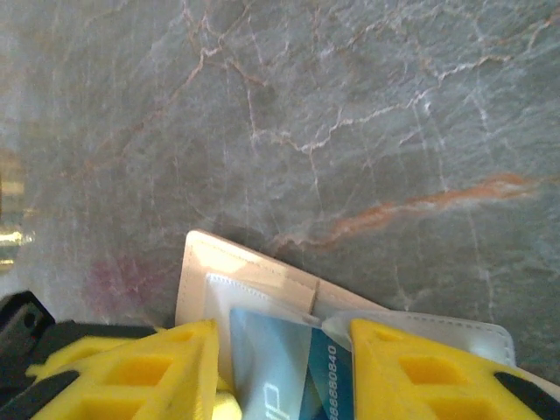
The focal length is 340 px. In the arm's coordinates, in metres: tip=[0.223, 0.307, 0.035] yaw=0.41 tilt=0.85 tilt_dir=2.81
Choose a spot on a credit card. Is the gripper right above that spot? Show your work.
Credit card: at (278, 367)
Spot straight below the gripper: (309, 327)
Error right in the picture ≈ -0.011 m
Error up in the picture ≈ -0.015 m
Picture right, in the arm's axes = (cos(yaw), sin(yaw)) = (cos(0.41), sin(0.41)) = (0.917, 0.399)
Picture up, in the arm's axes = (-sin(yaw), cos(yaw)) = (-0.399, 0.917)
Move = error right × picture right + error up × picture up = -0.011 × (0.917, 0.399) + (-0.015) × (-0.399, 0.917) = (-0.004, -0.018) m
Target = tip + move = (0.223, 0.307) + (-0.004, -0.018) = (0.219, 0.289) m
Length of the move = √((-0.004)² + (-0.018)²) = 0.018 m
Lined up (within 0.02 m)? 0.018 < 0.02, so yes
